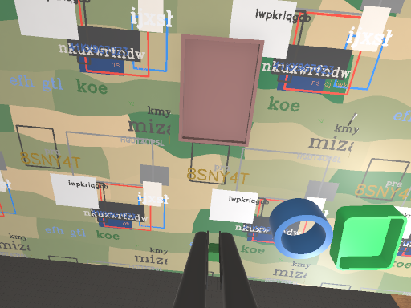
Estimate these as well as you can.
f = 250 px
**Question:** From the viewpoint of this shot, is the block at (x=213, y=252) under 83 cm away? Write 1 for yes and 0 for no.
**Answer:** 1

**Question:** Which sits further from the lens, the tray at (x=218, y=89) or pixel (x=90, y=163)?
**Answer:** pixel (x=90, y=163)

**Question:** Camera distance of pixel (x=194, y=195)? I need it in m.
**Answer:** 0.460

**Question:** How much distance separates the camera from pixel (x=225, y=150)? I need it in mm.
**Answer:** 419

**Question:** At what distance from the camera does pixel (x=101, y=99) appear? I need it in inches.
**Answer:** 15.5

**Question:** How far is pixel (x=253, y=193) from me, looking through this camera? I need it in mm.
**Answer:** 452

